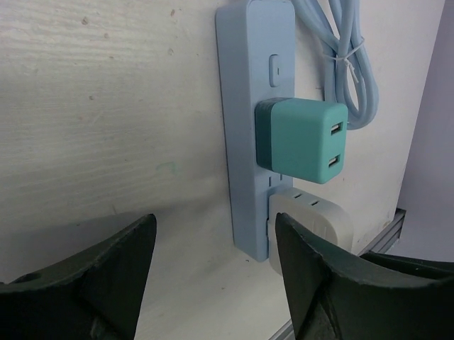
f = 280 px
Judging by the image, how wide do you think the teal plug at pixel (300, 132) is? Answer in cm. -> Approximately 5.1 centimeters.
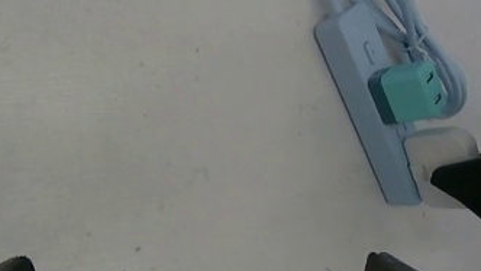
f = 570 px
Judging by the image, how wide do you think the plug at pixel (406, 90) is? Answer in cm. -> Approximately 4.9 centimeters.
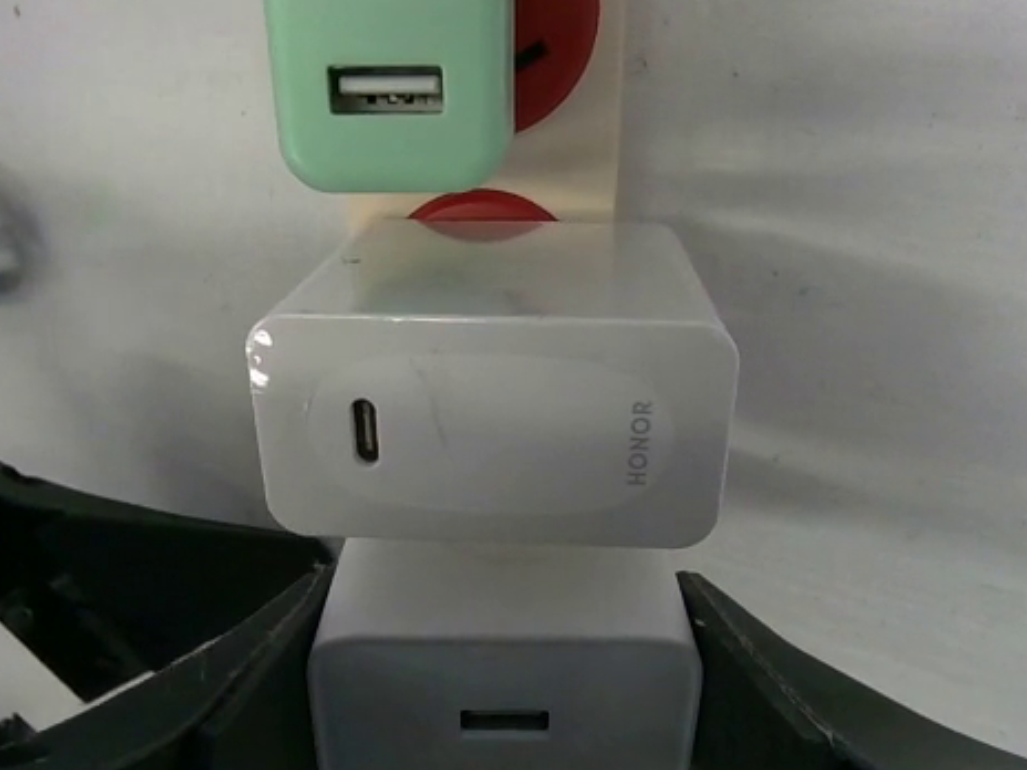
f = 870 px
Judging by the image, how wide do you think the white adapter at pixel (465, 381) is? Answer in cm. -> Approximately 5.6 centimeters.
